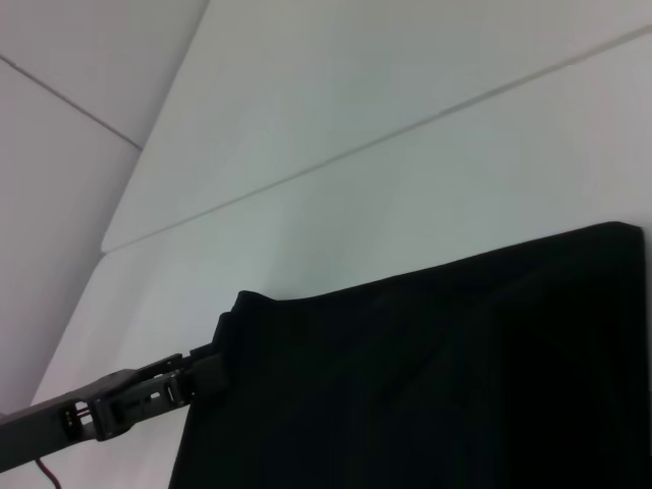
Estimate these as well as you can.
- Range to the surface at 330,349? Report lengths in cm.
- 36.2 centimetres.
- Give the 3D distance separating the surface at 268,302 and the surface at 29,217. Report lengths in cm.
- 50.8 centimetres.
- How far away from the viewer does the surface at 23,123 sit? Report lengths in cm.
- 80.4 centimetres.
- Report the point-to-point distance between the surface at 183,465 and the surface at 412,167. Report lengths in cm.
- 24.6 centimetres.
